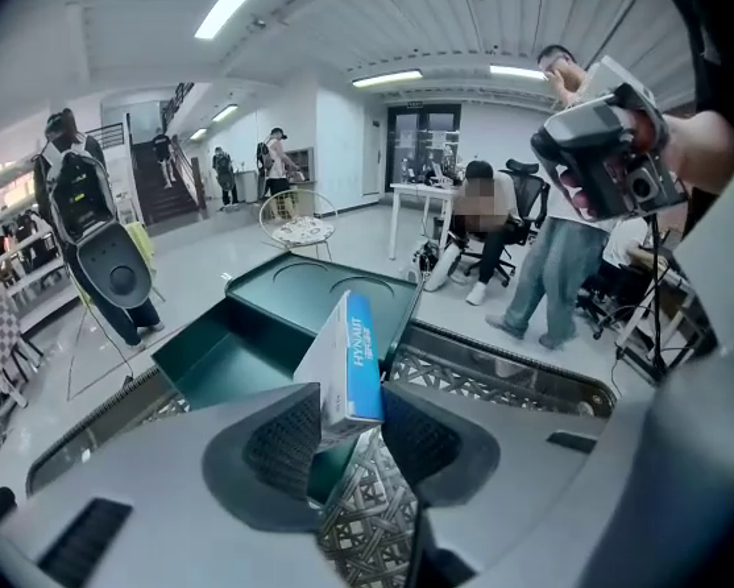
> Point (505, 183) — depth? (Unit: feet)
3.8 feet.
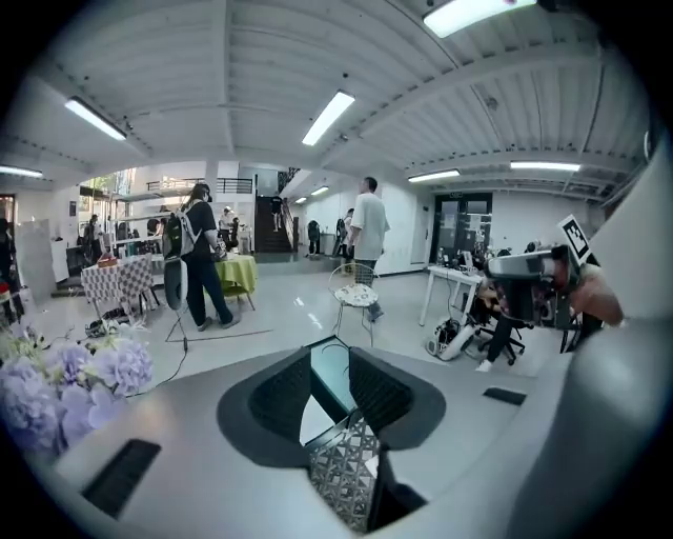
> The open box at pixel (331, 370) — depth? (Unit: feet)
1.3 feet.
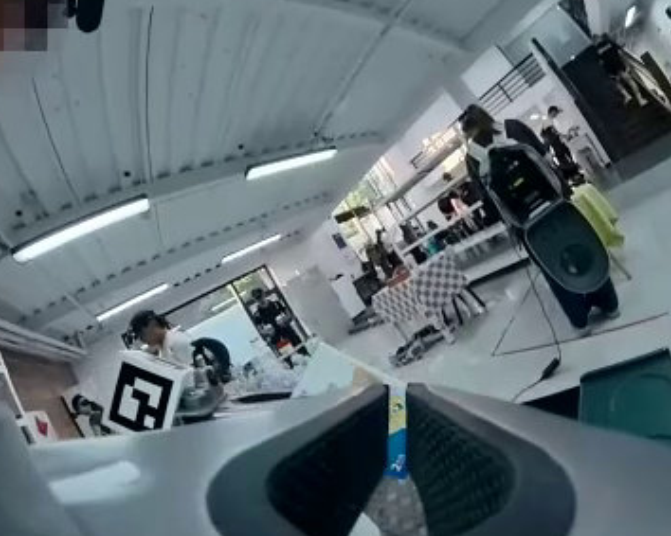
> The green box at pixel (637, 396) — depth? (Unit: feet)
0.7 feet.
